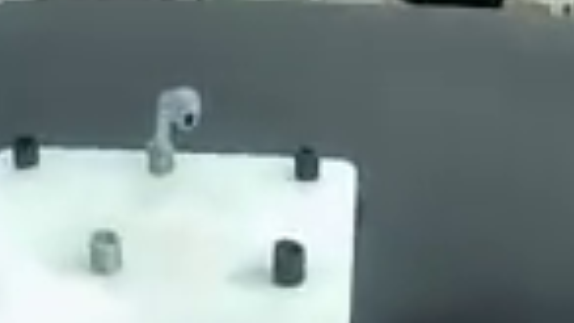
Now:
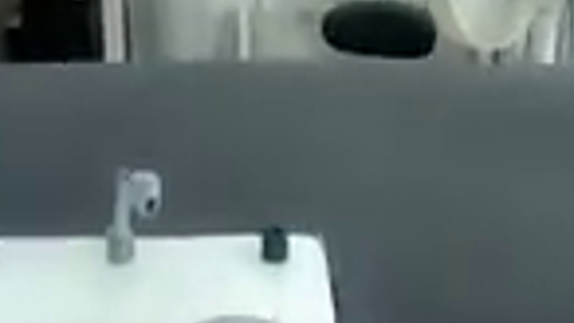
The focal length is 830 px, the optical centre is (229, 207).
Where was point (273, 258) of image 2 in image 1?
[304, 176]
